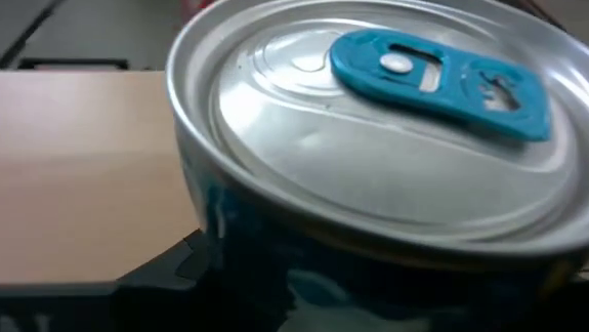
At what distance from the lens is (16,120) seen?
0.752ft

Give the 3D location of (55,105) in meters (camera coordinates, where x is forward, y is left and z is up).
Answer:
(0.242, 0.172, 0.044)

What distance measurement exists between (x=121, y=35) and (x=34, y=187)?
2.204 metres

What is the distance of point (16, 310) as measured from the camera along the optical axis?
0.038 meters

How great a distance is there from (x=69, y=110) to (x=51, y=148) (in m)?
0.036

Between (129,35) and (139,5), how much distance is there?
36.9 cm

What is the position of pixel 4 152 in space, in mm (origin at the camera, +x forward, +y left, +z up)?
(212, 182, 9)

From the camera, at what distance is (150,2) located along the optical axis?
7.546 feet

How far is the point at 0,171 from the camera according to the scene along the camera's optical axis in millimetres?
203

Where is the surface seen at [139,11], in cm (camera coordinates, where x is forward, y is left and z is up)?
(221.6, 103.3, 103.2)

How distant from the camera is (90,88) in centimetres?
25.6

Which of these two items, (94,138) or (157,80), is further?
(157,80)

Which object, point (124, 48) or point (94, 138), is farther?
point (124, 48)

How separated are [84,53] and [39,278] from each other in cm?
214.9

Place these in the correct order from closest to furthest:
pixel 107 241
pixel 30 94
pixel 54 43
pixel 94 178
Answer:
pixel 107 241, pixel 94 178, pixel 30 94, pixel 54 43

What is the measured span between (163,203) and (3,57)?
2.308m

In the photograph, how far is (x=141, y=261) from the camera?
17.6cm

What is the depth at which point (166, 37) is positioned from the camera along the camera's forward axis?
204.9 centimetres

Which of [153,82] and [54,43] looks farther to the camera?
[54,43]

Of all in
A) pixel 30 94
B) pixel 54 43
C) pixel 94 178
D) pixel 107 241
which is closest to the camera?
pixel 107 241

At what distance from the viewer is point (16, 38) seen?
1947 millimetres

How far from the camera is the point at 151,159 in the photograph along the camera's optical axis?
0.219 metres
